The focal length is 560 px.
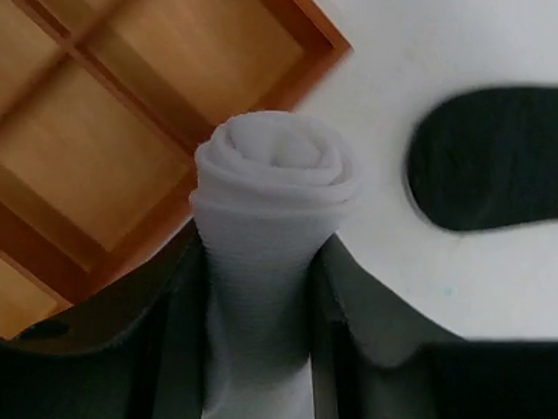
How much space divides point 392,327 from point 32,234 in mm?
243

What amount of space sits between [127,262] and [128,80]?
0.093m

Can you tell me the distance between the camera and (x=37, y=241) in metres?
0.281

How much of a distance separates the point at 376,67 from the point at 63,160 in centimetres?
17.3

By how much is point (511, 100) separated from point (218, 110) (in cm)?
17.1

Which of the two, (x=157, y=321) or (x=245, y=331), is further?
(x=245, y=331)

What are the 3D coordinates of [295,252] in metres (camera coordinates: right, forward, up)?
(0.004, 0.121, -0.009)

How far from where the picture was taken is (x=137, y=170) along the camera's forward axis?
0.942 feet

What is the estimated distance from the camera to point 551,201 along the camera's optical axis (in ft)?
1.143

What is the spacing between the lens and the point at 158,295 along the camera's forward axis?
0.301ft

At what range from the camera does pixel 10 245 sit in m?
0.263

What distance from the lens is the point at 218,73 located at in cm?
28.3

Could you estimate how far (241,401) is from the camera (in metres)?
0.137

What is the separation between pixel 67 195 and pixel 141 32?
0.297 feet

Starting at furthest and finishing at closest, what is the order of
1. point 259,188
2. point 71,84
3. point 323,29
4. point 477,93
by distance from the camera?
point 477,93 → point 71,84 → point 323,29 → point 259,188

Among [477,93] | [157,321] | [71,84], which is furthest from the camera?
[477,93]

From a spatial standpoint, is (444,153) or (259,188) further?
(444,153)

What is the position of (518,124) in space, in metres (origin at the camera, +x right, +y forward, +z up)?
(0.142, 0.324, 0.050)

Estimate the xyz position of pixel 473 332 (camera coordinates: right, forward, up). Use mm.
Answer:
(128, 371, -80)

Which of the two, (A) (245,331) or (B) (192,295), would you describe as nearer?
(B) (192,295)

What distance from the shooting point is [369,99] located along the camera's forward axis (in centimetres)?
30.9

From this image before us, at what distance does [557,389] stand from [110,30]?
0.891 feet

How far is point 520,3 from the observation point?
0.314 meters
